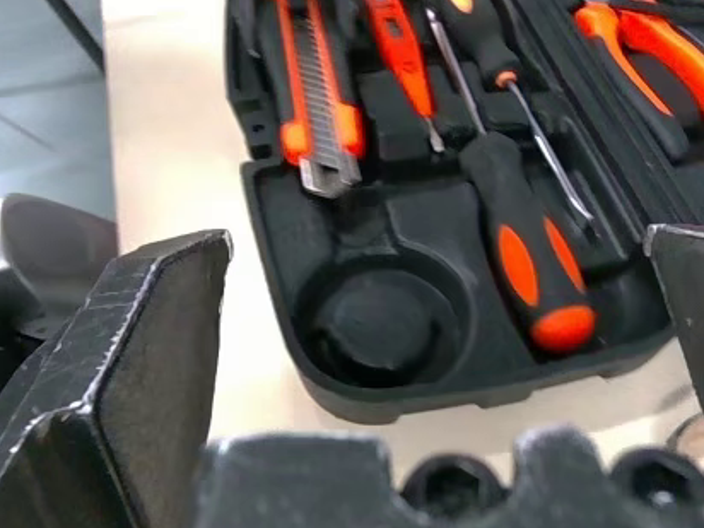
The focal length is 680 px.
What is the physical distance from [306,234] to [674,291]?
0.547 ft

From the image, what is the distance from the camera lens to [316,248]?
24.3cm

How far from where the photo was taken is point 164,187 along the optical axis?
0.279m

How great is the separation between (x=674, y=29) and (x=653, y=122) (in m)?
0.071

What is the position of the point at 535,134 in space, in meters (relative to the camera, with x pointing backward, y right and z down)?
(-0.278, 0.077, -0.055)

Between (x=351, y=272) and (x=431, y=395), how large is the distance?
0.189 ft

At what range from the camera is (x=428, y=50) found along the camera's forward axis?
0.315 m

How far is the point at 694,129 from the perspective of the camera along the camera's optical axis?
0.919ft

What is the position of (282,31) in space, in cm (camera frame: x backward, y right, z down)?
(-29.3, -3.0, -10.2)

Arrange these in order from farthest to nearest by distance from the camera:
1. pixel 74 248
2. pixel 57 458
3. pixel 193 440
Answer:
pixel 74 248 > pixel 193 440 > pixel 57 458

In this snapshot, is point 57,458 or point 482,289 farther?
point 482,289

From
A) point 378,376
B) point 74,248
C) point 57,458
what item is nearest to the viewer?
point 57,458

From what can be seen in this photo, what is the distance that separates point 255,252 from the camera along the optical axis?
26.0cm

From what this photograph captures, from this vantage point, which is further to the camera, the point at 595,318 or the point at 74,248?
the point at 74,248

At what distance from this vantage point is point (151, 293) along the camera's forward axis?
0.072 m

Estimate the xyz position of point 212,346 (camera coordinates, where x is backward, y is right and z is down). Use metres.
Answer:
(-0.093, -0.019, 0.011)

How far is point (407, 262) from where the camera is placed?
24.4 cm

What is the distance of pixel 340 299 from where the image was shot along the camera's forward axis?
0.775ft

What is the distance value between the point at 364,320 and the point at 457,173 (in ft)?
0.269

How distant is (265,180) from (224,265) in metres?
0.162

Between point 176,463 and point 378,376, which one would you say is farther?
point 378,376

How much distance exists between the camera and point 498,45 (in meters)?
0.306
